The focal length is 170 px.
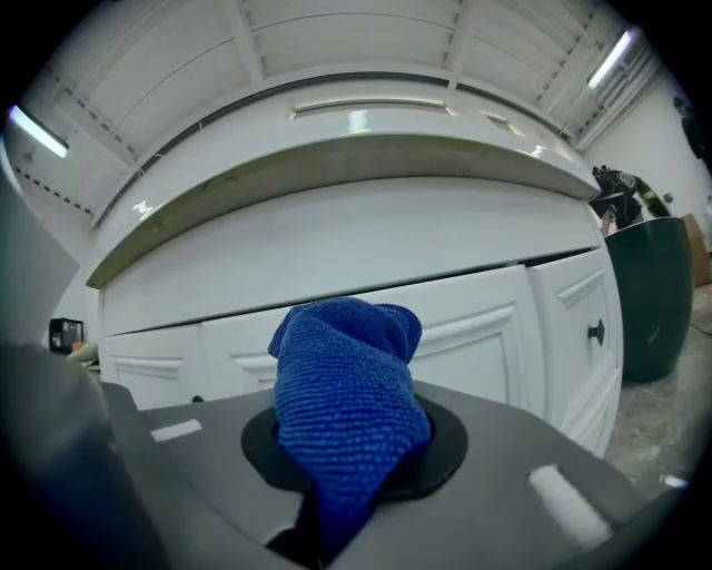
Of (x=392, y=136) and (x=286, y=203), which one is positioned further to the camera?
(x=286, y=203)

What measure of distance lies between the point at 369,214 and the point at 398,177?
0.048 meters

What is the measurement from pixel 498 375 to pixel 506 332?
1.39 inches

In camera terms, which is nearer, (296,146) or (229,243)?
(296,146)

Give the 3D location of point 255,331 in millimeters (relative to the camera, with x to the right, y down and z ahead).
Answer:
(-72, 31, 107)

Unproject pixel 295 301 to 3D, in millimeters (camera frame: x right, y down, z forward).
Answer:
(-42, 9, 111)

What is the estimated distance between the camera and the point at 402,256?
0.116 metres

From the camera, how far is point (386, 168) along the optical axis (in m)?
0.119

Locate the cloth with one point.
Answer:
[350, 406]

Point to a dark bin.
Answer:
(656, 295)

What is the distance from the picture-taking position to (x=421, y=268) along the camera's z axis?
0.115 meters

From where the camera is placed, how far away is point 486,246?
118 mm

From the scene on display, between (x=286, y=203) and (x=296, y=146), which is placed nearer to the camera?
(x=296, y=146)

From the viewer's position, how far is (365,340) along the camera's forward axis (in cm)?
7.6

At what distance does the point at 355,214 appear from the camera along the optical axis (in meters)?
0.123

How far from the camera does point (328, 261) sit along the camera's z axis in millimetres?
116

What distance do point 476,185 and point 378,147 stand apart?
10.7 cm

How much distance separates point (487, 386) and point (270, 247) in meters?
0.199

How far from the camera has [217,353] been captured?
0.103 meters
